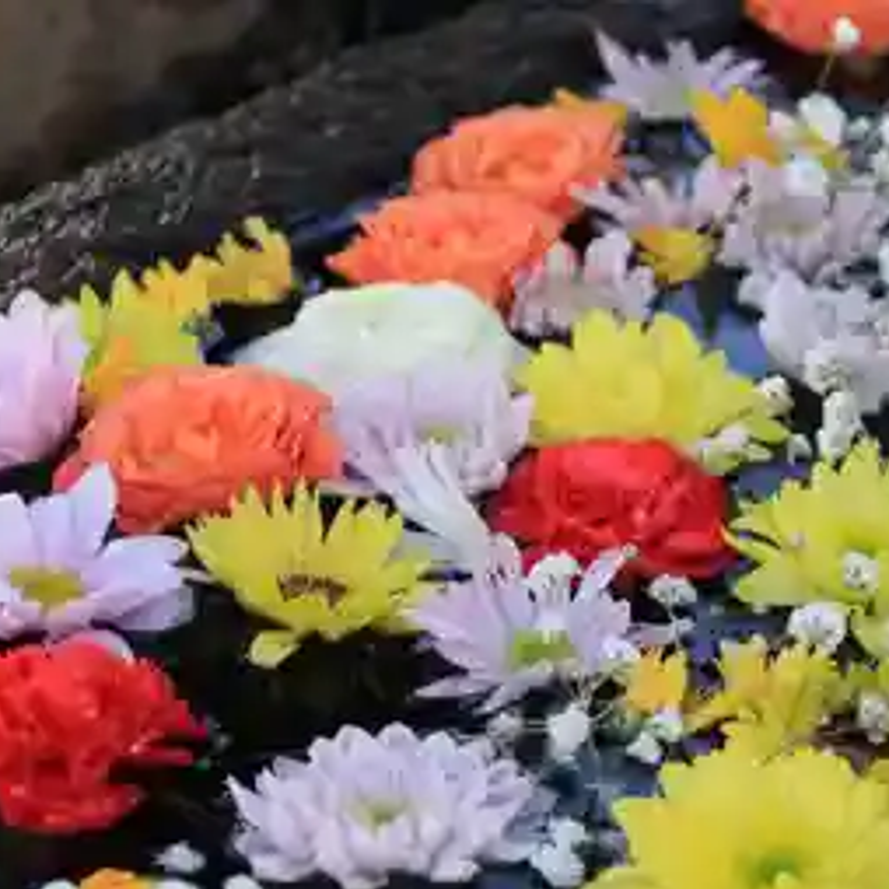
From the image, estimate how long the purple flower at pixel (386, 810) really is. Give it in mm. 64mm
